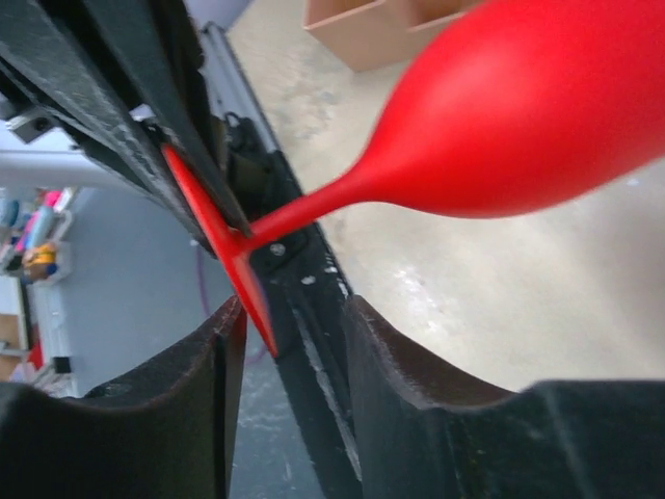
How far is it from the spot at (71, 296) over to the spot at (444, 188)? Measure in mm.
Around 774 millimetres, point to point.
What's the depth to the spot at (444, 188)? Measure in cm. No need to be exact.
Depth: 15 centimetres.
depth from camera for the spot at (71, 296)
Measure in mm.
743 millimetres or so.
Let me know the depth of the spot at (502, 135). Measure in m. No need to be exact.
0.14 metres or so.
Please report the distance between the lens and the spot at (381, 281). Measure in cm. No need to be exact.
Close to 43 centimetres.
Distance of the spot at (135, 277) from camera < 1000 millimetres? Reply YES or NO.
YES
